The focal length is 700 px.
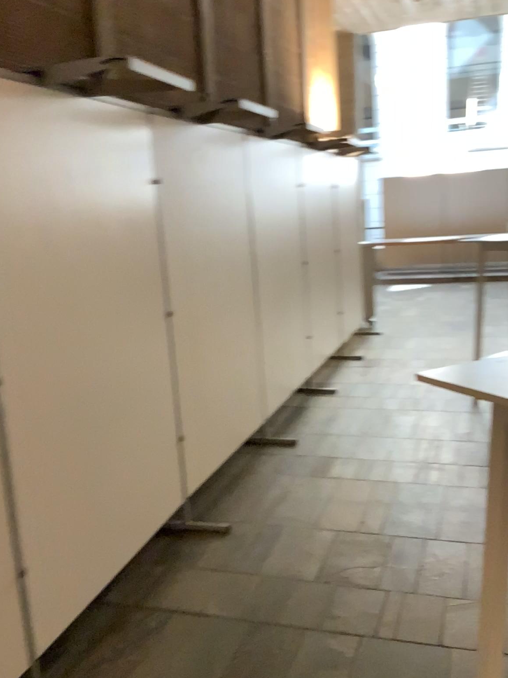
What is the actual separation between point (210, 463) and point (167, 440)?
1.78ft

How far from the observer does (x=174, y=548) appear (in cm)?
327

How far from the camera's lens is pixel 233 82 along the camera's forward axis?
4.26m

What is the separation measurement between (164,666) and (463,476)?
202 cm

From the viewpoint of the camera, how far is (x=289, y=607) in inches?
106

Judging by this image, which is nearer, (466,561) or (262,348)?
(466,561)

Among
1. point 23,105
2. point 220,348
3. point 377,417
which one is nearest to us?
point 23,105

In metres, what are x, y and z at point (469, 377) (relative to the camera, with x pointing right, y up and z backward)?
(0.39, -0.07, -1.26)

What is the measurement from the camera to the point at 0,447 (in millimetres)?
2100

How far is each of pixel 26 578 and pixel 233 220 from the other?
2.33 metres

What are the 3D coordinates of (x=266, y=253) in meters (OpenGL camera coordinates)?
(0.08, 0.53, -4.32)

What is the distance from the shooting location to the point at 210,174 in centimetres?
369

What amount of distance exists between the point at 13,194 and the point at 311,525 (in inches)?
81.9

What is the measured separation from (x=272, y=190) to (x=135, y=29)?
4.45 feet

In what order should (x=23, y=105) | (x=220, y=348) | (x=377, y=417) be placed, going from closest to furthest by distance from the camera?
(x=23, y=105), (x=220, y=348), (x=377, y=417)

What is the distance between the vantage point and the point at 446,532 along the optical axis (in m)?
3.22

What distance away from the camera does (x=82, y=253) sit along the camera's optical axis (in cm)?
253

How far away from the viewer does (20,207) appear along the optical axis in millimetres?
2189

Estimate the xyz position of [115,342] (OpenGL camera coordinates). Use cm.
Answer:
(-54, -1, -278)

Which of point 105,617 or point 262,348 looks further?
point 262,348

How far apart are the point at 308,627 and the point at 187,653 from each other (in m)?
0.44

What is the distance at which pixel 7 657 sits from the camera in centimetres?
216
